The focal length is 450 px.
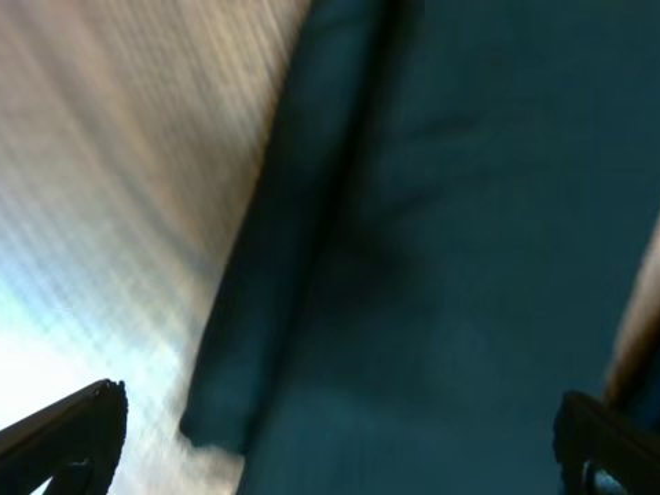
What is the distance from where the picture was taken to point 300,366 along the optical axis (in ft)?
0.508

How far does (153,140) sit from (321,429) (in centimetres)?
11.2

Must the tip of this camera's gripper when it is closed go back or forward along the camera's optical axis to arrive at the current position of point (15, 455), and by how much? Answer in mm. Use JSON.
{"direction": "back", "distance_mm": 29}

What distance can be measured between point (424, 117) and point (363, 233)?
0.044m

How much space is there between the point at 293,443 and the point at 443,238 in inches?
3.44

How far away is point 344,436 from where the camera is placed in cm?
15.5

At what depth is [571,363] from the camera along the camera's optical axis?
0.584 feet

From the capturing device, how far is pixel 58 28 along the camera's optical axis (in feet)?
0.439

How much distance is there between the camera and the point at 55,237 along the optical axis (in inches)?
5.68

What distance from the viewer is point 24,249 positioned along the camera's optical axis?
0.143 meters

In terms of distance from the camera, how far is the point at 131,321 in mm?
156

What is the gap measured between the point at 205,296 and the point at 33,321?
0.180ft

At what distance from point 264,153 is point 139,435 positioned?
113 millimetres

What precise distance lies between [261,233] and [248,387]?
0.055m

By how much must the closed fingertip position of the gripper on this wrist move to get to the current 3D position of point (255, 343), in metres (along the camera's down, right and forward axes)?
(0.000, -0.027, 0.063)

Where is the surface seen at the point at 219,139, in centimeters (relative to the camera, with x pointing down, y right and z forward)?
(-3.7, -3.8, 15.3)

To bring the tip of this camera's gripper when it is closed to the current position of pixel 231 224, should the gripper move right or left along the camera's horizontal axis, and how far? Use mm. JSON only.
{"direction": "left", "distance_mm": 36}

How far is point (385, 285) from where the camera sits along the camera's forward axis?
15.4 centimetres

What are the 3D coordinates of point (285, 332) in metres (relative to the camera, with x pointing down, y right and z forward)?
(0.030, -0.016, 0.159)

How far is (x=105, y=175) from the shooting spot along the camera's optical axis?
145 millimetres

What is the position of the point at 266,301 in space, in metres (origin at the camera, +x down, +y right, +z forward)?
(0.019, -0.022, 0.157)

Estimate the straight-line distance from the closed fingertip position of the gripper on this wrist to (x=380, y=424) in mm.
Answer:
70
